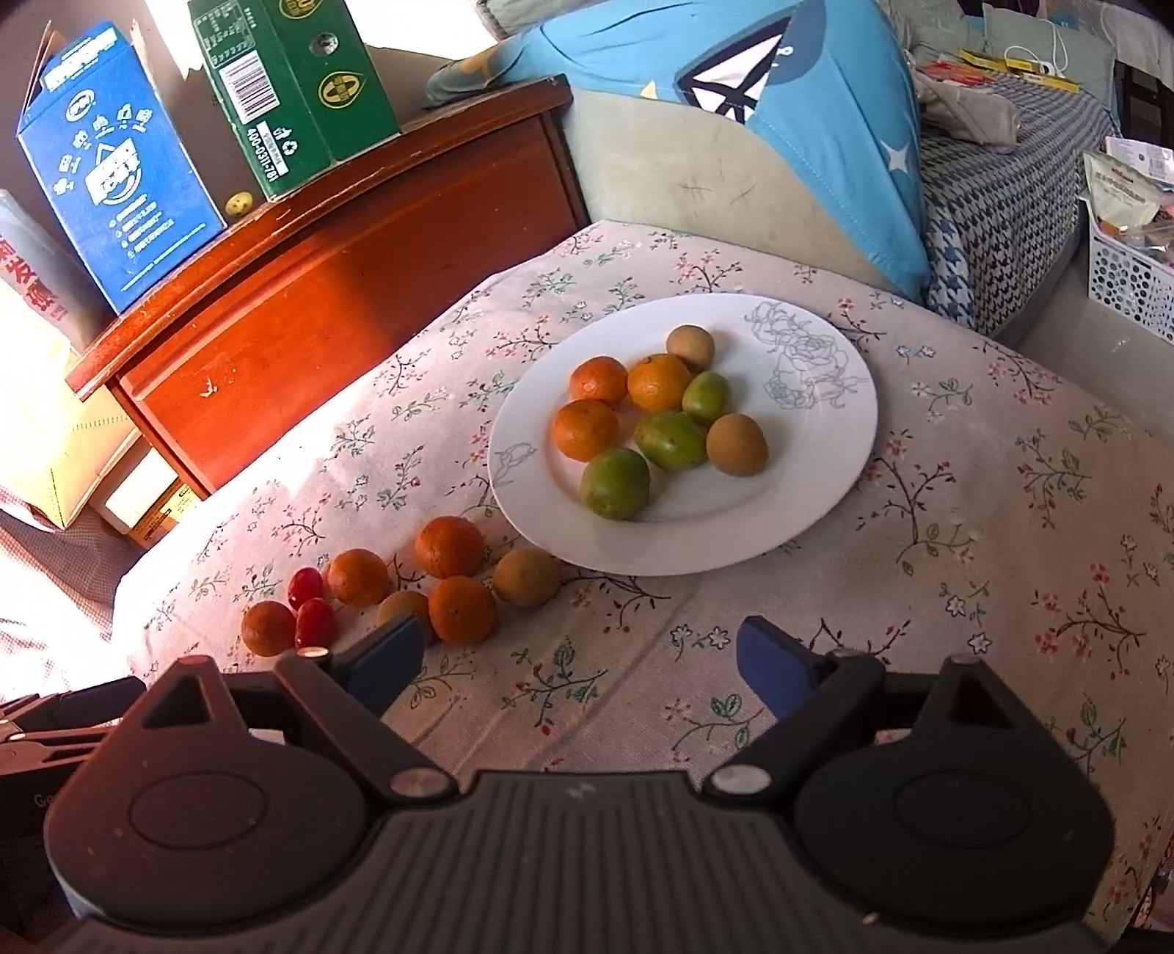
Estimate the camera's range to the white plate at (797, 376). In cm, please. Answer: 27.0
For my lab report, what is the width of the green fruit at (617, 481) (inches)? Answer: 1.2
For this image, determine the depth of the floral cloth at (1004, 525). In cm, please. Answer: 18.4
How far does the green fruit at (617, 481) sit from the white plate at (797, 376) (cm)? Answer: 12.1
